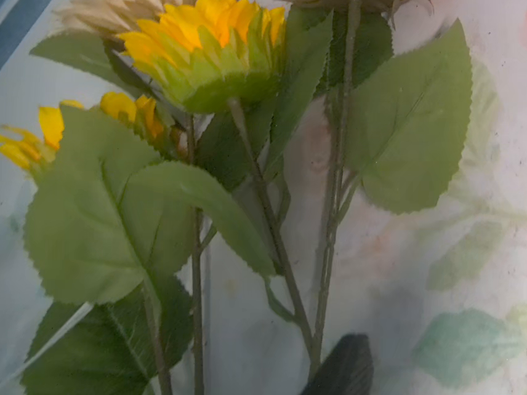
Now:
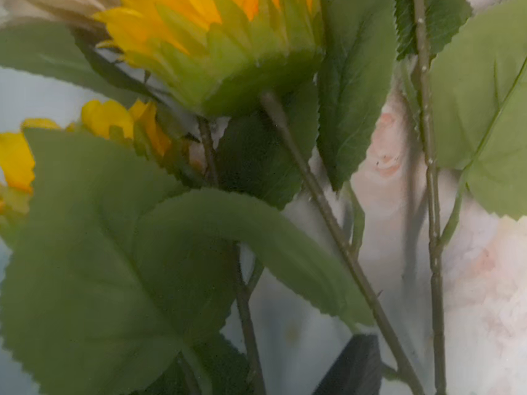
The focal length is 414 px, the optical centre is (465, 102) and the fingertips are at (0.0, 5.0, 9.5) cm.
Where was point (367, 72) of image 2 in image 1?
[299, 92]
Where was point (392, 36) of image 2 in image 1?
[323, 69]
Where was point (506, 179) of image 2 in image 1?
[394, 183]
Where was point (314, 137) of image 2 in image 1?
[265, 137]
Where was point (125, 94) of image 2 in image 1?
[134, 90]
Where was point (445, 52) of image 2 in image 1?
[364, 84]
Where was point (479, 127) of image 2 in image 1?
[379, 141]
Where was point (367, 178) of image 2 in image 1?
[303, 173]
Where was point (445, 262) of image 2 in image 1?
[342, 241]
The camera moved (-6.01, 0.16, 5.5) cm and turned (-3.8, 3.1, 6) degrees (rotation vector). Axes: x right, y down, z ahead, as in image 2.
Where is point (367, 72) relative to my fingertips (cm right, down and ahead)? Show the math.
Match in image 1: (299, 92)
Lens distortion: small
With the camera's turn undone = (299, 92) rotated by (3.8, -3.1, -6) degrees = (270, 83)
Disparity in x = 270 - 367 = -97 px
Pixels from centre = 270 - 465 = -195 px
Depth = (focal length × move right - pixels from centre × move ahead) / disparity = (414 × (-6.01) - (-195) × 5.5) / (-97) = (-2488.14 - (-1072.5)) / (-97) = -1415.64 / (-97) = 14.6 cm
Right of the camera = (x - centre x) × depth / focal length = (367 - 465) × 14.6 / 414 = -3.5 cm
Down from the camera = (y - centre y) × depth / focal length = (72 - 102) × 14.6 / 414 = -1.1 cm
From the fingertips = (right, down, depth) - fingertips = (-3.5, -1.1, 14.6) - (0.0, 5.0, 9.5) = (-3.5, -6.1, 5.1) cm
If I closed now, would that point be between the fingertips? no
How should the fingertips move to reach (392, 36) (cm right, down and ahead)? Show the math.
Match in image 1: (323, 69)
Lens distortion: small
With the camera's turn undone = (323, 69) rotated by (3.8, -3.1, -6) degrees = (292, 57)
Disparity in x = 292 - 392 = -100 px
Pixels from centre = 292 - 465 = -173 px
Depth = (focal length × move right - pixels from centre × move ahead) / disparity = (414 × (-6.01) - (-173) × 5.5) / (-100) = (-2488.14 - (-951.5)) / (-100) = -1536.64 / (-100) = 15.4 cm
Right of the camera ≈ -2.7 cm
Down from the camera ≈ -2.3 cm
From the fingertips = (right, down, depth) - fingertips = (-2.7, -2.3, 15.4) - (0.0, 5.0, 9.5) = (-2.7, -7.3, 5.9) cm
If I closed now, would that point be between the fingertips? no
